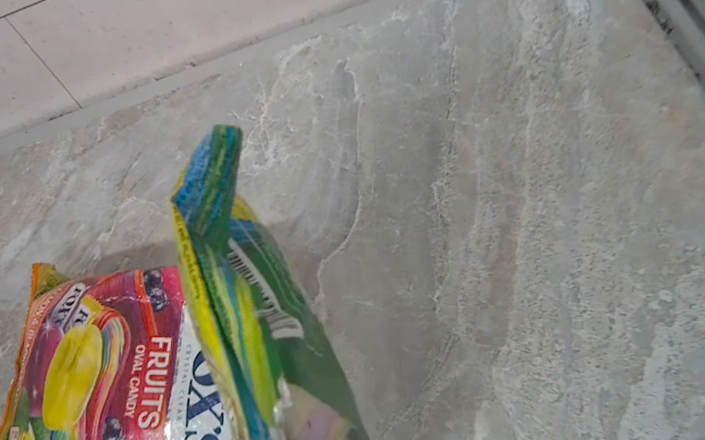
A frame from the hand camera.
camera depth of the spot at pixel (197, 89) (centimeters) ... 40
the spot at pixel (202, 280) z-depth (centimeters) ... 12
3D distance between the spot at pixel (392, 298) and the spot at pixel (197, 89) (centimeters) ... 22
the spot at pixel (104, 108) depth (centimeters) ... 41
